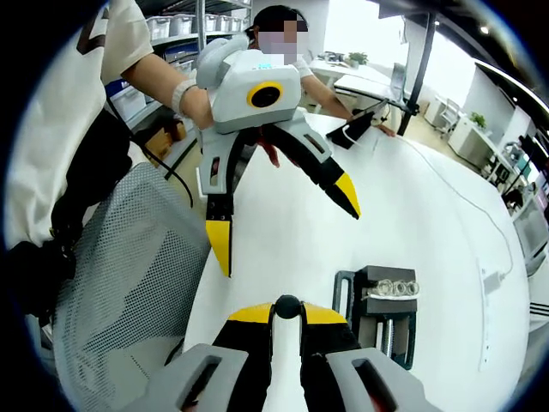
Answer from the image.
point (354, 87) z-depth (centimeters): 49
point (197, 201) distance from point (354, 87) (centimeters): 126
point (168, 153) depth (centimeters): 140
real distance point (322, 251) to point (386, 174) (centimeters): 26
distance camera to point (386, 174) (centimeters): 37
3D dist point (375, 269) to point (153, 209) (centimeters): 29
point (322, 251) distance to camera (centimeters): 26
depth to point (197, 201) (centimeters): 130
